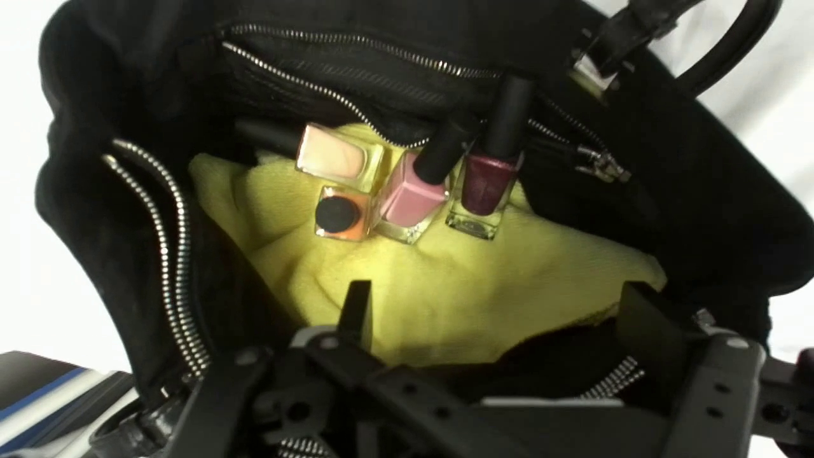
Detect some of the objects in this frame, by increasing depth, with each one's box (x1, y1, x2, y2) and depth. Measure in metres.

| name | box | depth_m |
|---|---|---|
| black bag | [36, 0, 814, 410] | 0.191 |
| nail polish bottle | [315, 186, 372, 241] | 0.223 |
| nail polish bottle | [446, 73, 536, 240] | 0.224 |
| nail polish bottle | [374, 111, 480, 244] | 0.232 |
| nail polish bottle | [235, 118, 384, 193] | 0.246 |
| yellow cloth | [190, 155, 666, 365] | 0.253 |

